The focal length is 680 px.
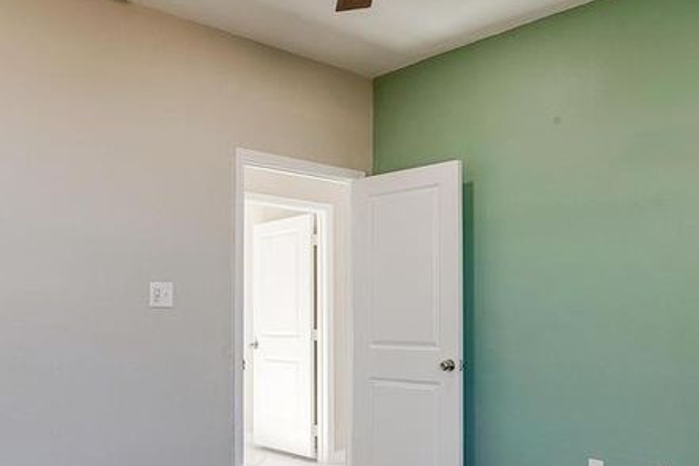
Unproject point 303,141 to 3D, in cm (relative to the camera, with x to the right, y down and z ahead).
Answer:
(-26, -52, 414)

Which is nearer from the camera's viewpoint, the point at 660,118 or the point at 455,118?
the point at 660,118

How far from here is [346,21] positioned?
145 inches

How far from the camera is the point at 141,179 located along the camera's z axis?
3477 mm

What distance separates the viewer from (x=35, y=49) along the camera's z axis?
3238 millimetres

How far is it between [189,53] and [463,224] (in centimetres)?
174

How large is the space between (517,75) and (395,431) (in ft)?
6.97

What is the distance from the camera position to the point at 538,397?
3393mm

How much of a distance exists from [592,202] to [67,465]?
279 cm

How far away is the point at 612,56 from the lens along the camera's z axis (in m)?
3.30

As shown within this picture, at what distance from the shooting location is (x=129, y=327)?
3341mm

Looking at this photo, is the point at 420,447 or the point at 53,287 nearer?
the point at 53,287

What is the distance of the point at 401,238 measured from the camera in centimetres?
400

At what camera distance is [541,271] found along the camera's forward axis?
11.4ft

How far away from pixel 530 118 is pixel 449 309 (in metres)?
1.11

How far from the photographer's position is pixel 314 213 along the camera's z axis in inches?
229

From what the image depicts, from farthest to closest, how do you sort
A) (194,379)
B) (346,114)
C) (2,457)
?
(346,114) > (194,379) > (2,457)

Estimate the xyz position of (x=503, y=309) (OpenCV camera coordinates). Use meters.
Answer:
(0.84, 0.43, 3.63)

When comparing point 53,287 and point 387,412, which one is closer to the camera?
point 53,287

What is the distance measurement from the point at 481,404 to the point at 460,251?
87cm

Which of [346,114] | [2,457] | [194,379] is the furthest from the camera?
[346,114]

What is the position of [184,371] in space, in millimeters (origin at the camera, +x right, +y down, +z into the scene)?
(-849, 728, 3487)

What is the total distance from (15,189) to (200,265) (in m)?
0.93
